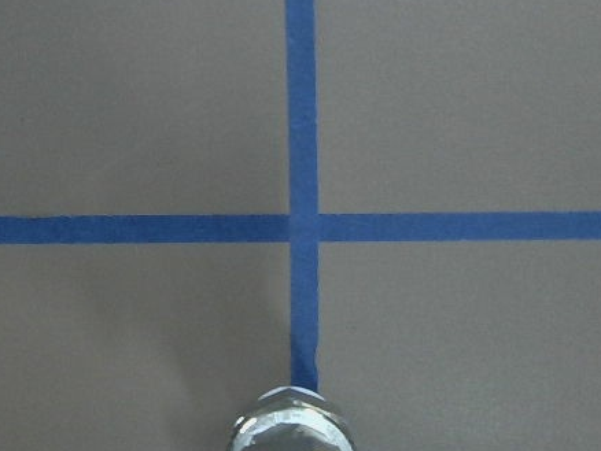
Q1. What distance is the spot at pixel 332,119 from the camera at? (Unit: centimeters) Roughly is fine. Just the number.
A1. 22

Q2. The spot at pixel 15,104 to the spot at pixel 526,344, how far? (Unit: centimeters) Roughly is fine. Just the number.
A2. 20

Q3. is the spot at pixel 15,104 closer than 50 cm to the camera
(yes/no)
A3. Yes.

